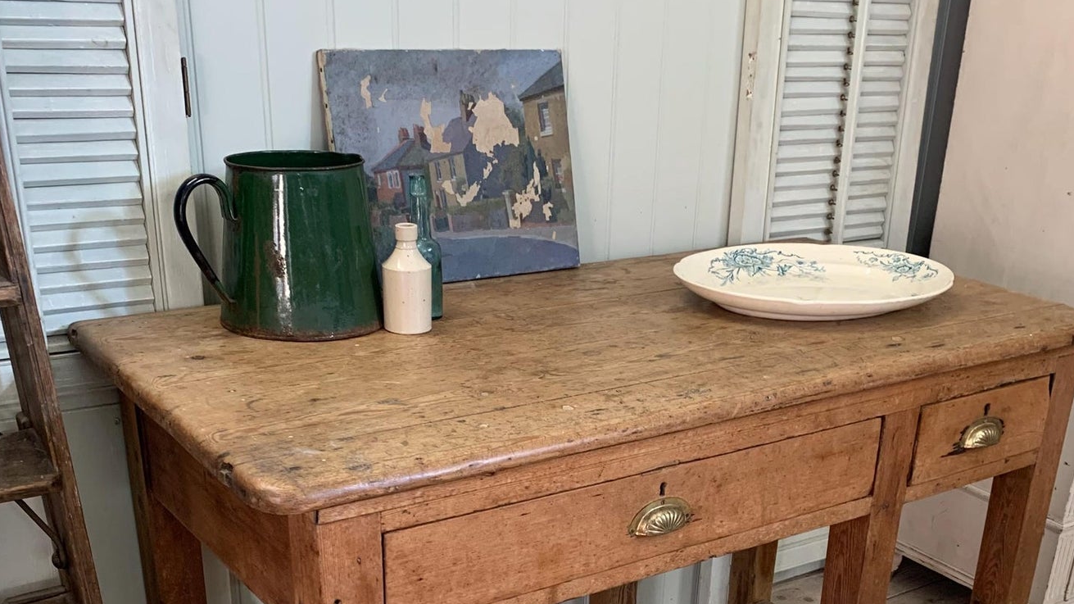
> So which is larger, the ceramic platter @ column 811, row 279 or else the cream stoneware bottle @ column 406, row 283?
The larger object between the ceramic platter @ column 811, row 279 and the cream stoneware bottle @ column 406, row 283 turns out to be the ceramic platter.
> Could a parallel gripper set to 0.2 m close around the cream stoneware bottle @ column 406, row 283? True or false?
true
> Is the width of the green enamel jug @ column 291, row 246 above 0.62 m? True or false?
false
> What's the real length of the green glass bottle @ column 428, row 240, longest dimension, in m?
At full length, the green glass bottle @ column 428, row 240 measures close to 0.22 m.
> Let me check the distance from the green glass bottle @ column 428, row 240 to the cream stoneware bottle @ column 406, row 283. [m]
distance from the green glass bottle @ column 428, row 240 to the cream stoneware bottle @ column 406, row 283 is roughly 0.09 m
